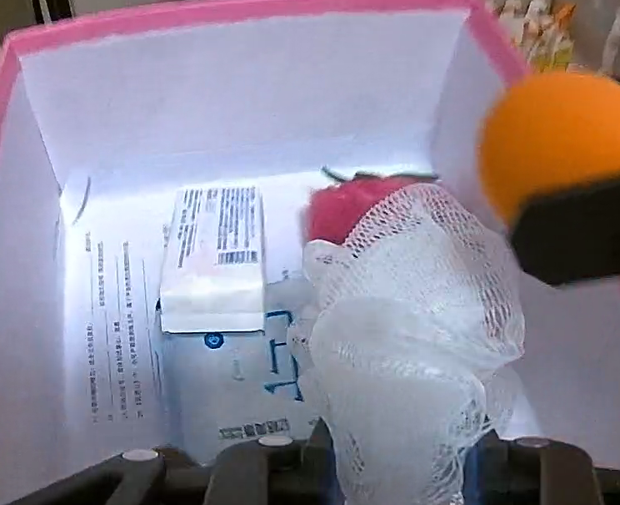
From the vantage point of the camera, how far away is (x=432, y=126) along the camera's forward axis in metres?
0.31

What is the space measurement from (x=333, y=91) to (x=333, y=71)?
0.01 m

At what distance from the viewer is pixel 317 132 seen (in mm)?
301

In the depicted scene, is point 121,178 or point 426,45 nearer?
point 426,45

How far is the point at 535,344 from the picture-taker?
238mm

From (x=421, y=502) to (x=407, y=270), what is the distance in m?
0.05

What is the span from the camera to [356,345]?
0.13 m

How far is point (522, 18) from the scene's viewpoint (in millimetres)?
1152

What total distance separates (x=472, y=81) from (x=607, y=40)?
1027 mm

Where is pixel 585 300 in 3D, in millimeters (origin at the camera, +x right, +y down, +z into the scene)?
(94, 16, 198)

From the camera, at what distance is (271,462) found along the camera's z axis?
4.10 inches

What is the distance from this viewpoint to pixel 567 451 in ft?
0.32

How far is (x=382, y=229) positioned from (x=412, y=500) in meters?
0.06

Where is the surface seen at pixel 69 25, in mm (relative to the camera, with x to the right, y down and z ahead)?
(-100, -91, 228)

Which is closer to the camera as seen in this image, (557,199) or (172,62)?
(557,199)

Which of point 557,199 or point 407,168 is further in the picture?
point 407,168

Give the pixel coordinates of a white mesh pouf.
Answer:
[413,330]

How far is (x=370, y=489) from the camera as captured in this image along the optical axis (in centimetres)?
12.4
